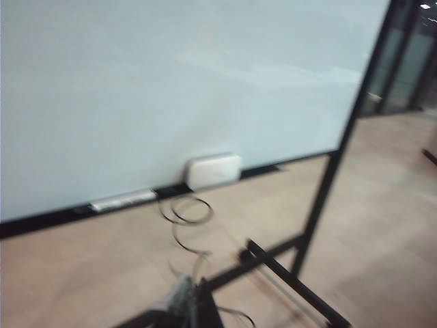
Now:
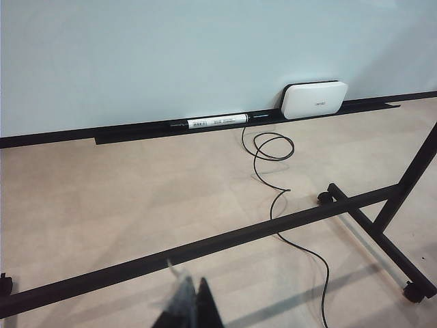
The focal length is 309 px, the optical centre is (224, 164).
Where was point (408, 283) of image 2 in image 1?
[327, 324]
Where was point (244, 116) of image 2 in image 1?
[152, 193]
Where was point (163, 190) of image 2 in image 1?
[74, 275]
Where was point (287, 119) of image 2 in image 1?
[193, 191]
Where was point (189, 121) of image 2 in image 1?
[95, 204]
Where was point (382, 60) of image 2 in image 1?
[264, 133]
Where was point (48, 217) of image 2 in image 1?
out of view
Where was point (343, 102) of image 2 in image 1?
[240, 170]
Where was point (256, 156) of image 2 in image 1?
[175, 222]
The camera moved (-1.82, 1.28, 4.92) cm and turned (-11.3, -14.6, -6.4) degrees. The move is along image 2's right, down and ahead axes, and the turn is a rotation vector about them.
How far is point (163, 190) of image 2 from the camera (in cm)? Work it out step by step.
Match in image 1: (74, 275)
Lens distortion: small
Corrected for the turn = (74, 275) rotated by (11.3, 14.6, 6.4) degrees = (160, 193)
Disparity in x = 160 - 163 = -3 px, too small to triangulate
Depth ≈ 134.2 cm
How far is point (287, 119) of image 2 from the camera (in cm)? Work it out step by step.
Match in image 1: (193, 191)
Lens distortion: small
Corrected for the turn = (193, 191) rotated by (11.3, 14.6, 6.4) degrees = (273, 130)
Disparity in x = 273 - 287 = -14 px
Pixels from centre = 273 - 224 = 49 px
Depth = (focal length * move right - pixels from centre * move ahead) / disparity = (309 * (-1.82) - 49 * 4.92) / (-14) = (-562.38 - 241.08) / (-14) = -803.46 / (-14) = 57.4 cm
